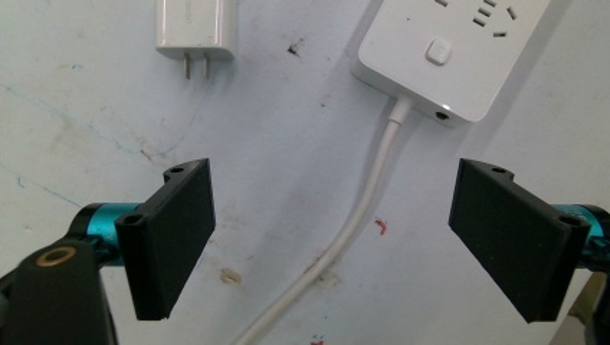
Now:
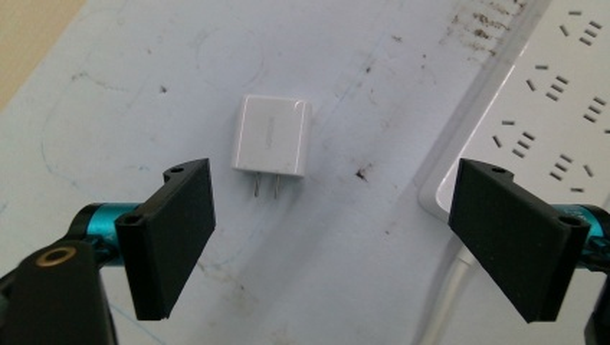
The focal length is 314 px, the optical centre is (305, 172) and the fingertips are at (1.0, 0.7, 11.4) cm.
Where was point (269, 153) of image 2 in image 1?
[190, 27]
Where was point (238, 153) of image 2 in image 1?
[161, 32]
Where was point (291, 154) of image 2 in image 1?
[211, 25]
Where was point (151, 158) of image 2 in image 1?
[83, 55]
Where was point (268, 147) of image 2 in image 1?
[188, 21]
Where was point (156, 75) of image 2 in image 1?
out of view
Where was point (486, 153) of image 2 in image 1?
[411, 4]
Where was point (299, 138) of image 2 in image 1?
[219, 9]
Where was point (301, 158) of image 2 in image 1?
[223, 31]
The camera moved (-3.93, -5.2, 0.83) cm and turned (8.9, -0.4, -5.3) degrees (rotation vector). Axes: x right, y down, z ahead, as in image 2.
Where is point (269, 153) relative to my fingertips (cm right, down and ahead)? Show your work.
Match in image 1: (190, 27)
Lens distortion: small
Corrected for the turn = (190, 27) rotated by (-8.9, 0.4, 5.3) degrees = (210, 74)
Disparity in y = 74 - 153 = -79 px
Pixels from centre = 74 - 172 = -98 px
Depth = (focal length * move down - pixels from centre * move ahead) / disparity = (314 * (-5.2) - (-98) * 0.83) / (-79) = (-1632.8 - (-81.34)) / (-79) = -1551.46 / (-79) = 19.6 cm
Right of the camera = (x - centre x) * depth / focal length = (269 - 305) * 19.6 / 314 = -2.2 cm
Down from the camera = (y - centre y) * depth / focal length = (153 - 172) * 19.6 / 314 = -1.2 cm
From the fingertips = (right, down, depth) - fingertips = (-2.2, -1.2, 19.6) - (1.0, 0.7, 11.4) = (-3.2, -1.9, 8.2) cm
Between the fingers? no
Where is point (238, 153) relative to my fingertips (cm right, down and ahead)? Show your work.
Match in image 1: (161, 32)
Lens distortion: small
Corrected for the turn = (161, 32) rotated by (-8.9, 0.4, 5.3) degrees = (182, 76)
Disparity in y = 76 - 153 = -77 px
Pixels from centre = 76 - 172 = -96 px
Depth = (focal length * move down - pixels from centre * move ahead) / disparity = (314 * (-5.2) - (-96) * 0.83) / (-77) = (-1632.8 - (-79.68)) / (-77) = -1553.12 / (-77) = 20.2 cm
Right of the camera = (x - centre x) * depth / focal length = (238 - 305) * 20.2 / 314 = -4.3 cm
Down from the camera = (y - centre y) * depth / focal length = (153 - 172) * 20.2 / 314 = -1.2 cm
From the fingertips = (right, down, depth) - fingertips = (-4.3, -1.2, 20.2) - (1.0, 0.7, 11.4) = (-5.3, -1.9, 8.8) cm
Between the fingers? no
